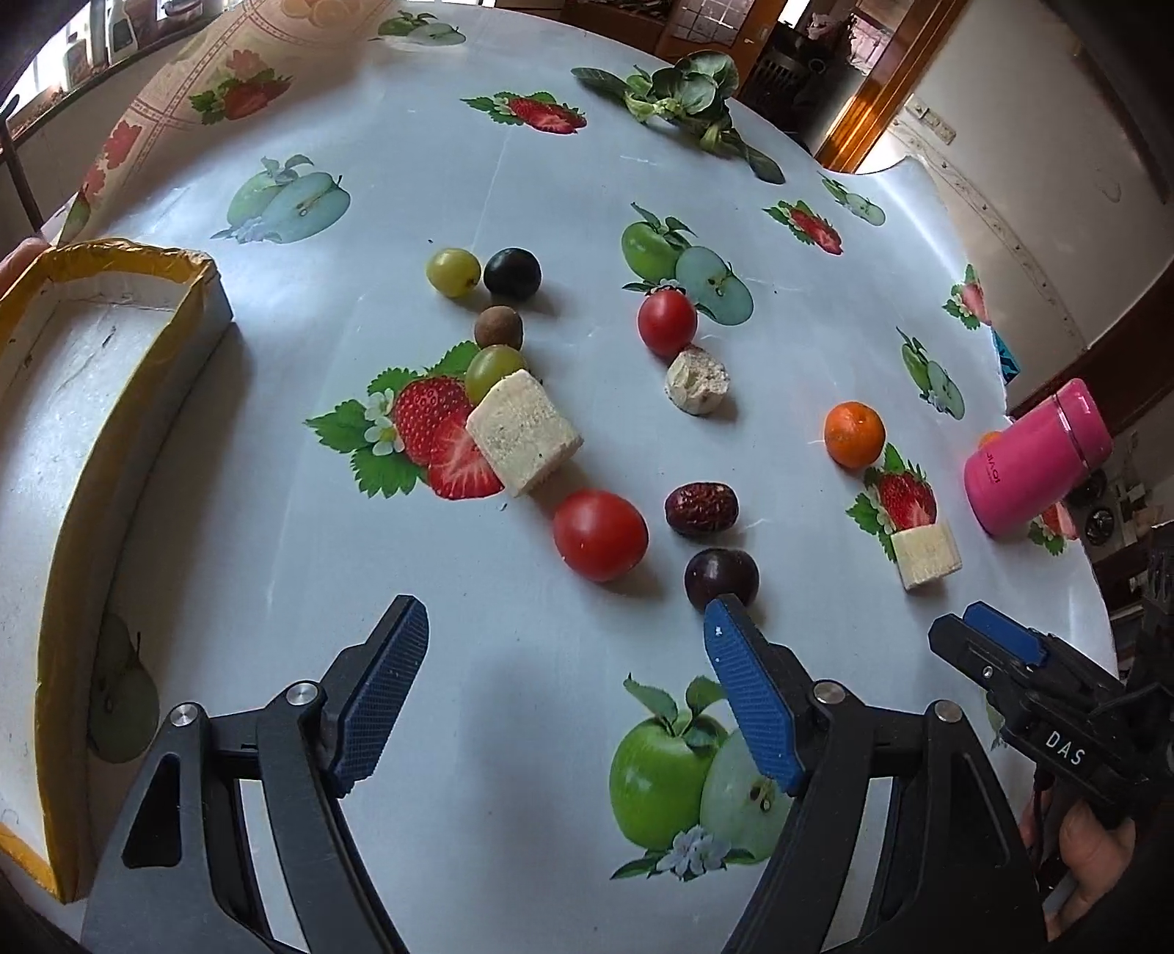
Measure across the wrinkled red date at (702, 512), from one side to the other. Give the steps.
Actual size ≈ 2.2 cm
Opposite edges: (690, 483), (712, 534)
Size in pixels = √((712 − 690)² + (534 − 483)²) = 56 px
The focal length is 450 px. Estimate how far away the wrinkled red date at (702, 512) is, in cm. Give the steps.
Depth = focal length × actual size ÷ size in pixels = 450 × 2.2 ÷ 56 = 17.7 cm
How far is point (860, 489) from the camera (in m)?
0.211
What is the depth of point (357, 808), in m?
0.106
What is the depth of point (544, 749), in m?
0.129
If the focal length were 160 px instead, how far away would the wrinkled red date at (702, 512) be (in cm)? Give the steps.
Depth = focal length × actual size ÷ size in pixels = 160 × 2.2 ÷ 56 = 6.3 cm
